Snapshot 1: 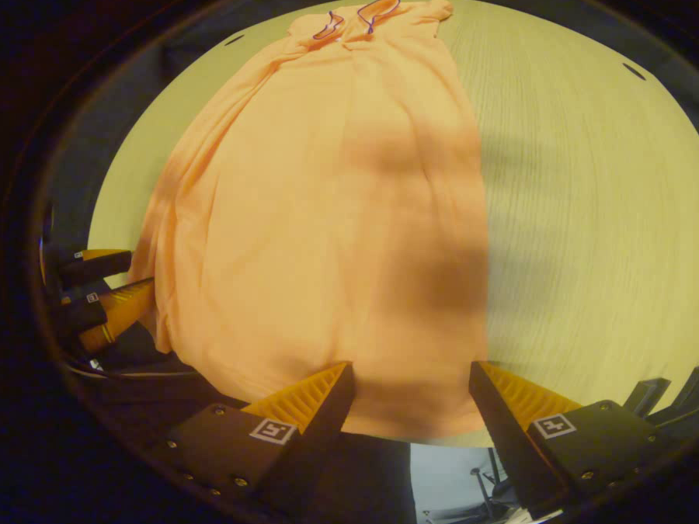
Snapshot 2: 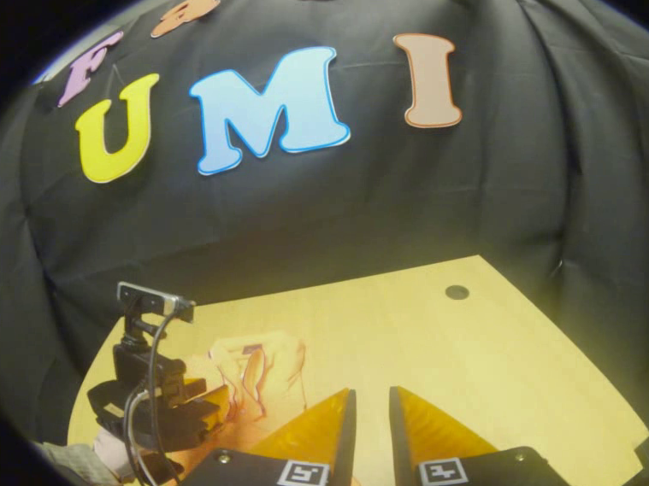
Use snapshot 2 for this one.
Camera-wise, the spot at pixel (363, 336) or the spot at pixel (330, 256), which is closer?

The spot at pixel (363, 336) is closer to the camera.

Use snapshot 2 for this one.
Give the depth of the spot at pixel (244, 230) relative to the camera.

I'd say 65cm.

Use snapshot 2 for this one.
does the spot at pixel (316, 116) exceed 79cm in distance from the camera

No

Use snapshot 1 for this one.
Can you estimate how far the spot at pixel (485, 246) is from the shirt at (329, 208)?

About 9cm, straight-line.

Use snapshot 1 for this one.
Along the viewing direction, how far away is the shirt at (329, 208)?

Somewhere near 14cm.

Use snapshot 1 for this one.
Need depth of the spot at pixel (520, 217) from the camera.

Close to 11cm.

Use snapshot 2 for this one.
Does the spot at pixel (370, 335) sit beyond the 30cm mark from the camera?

Yes

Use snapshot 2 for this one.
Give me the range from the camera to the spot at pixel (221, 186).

Around 61cm.

